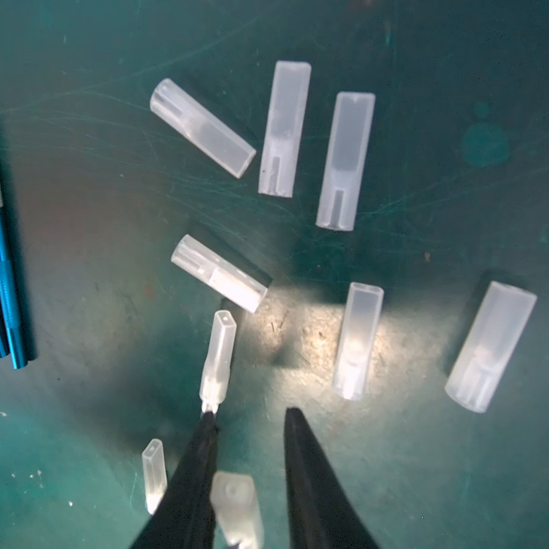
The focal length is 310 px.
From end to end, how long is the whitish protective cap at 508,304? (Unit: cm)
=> 4.1 cm.
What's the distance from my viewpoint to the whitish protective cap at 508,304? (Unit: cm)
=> 9.9 cm.
